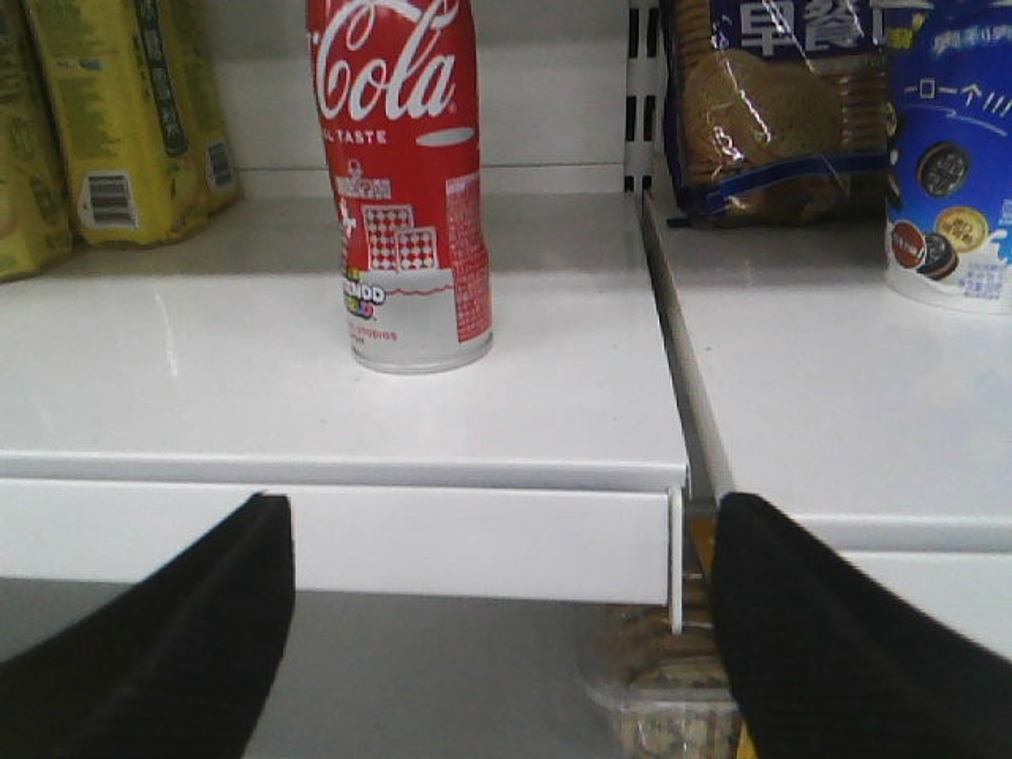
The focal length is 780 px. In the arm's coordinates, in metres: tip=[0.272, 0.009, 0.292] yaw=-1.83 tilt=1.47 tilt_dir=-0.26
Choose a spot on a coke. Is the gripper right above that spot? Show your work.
Coke: at (402, 181)
Where the gripper would land: (510, 717)
Gap right in the picture ~ -0.029 m
Gap up in the picture ~ 0.146 m
Picture right, in the arm's axes = (cos(yaw), sin(yaw)) = (cos(-1.83), sin(-1.83)) = (-0.256, -0.967)
Picture up, in the arm's axes = (-sin(yaw), cos(yaw)) = (0.967, -0.256)
Move = gap right * picture right + gap up * picture up = -0.029 * (-0.256, -0.967) + 0.146 * (0.967, -0.256) = (0.149, -0.009) m
Goal = tip + move = (0.272, 0.009) + (0.149, -0.009) = (0.421, 0.000) m
Distance to move = sqrt(0.149**2 + (-0.009)**2) = 0.149 m
Lined up (within 0.02 m)? 0.149 >= 0.02, so no
